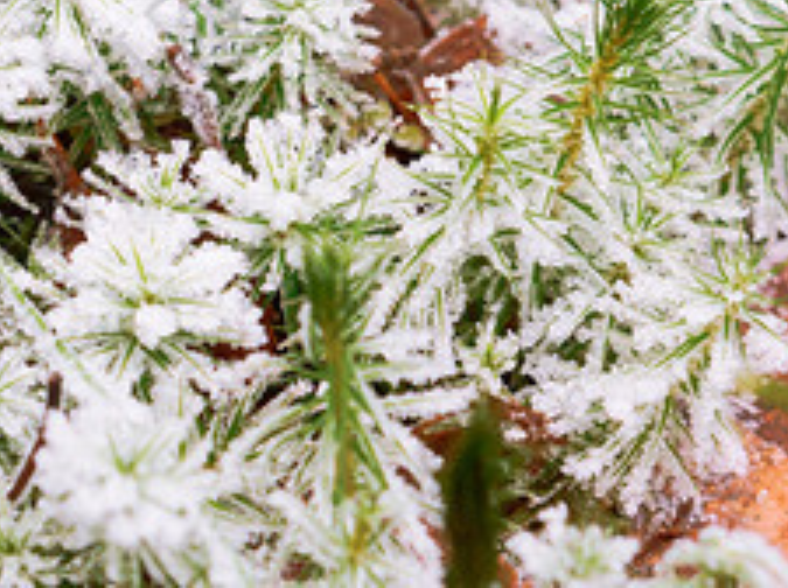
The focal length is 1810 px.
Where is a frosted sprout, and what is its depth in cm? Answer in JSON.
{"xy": [152, 292], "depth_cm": 17.4}
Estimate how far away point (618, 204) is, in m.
0.185
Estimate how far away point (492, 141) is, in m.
0.180
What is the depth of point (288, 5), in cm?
19.5
